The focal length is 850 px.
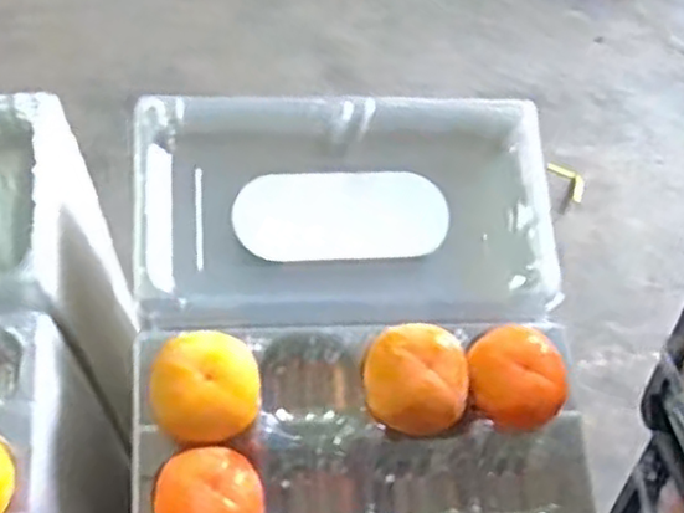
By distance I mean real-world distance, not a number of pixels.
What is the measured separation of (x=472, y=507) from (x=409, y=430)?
0.204 feet

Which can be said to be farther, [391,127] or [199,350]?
[391,127]

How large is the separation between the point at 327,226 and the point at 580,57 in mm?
1350

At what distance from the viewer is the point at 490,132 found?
1.916 feet

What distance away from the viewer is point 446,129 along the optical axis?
0.585 meters

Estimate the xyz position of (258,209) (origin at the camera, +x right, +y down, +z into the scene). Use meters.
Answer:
(-0.054, -0.030, 0.549)

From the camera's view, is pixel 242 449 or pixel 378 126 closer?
pixel 242 449

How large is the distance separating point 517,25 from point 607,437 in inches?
40.43

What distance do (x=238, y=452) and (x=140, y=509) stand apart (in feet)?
0.202

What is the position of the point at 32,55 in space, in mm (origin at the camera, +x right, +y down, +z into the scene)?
(-621, -404, 1714)

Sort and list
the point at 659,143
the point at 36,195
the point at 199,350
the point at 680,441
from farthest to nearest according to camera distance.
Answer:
the point at 659,143 > the point at 680,441 > the point at 36,195 > the point at 199,350

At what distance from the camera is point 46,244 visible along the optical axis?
20.08 inches

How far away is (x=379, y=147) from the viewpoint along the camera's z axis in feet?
1.956

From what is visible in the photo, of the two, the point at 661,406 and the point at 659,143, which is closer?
the point at 661,406

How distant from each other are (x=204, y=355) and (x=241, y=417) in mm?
39

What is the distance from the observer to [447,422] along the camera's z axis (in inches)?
18.60

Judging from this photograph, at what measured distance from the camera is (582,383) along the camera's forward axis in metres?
1.155

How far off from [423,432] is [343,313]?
95 millimetres

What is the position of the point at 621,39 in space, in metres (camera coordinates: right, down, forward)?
(0.575, -0.446, 1.807)

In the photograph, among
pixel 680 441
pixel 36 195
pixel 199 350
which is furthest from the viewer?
pixel 680 441

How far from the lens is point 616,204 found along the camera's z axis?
144.0 cm

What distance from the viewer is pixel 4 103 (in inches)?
22.04

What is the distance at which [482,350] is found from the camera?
0.485 m
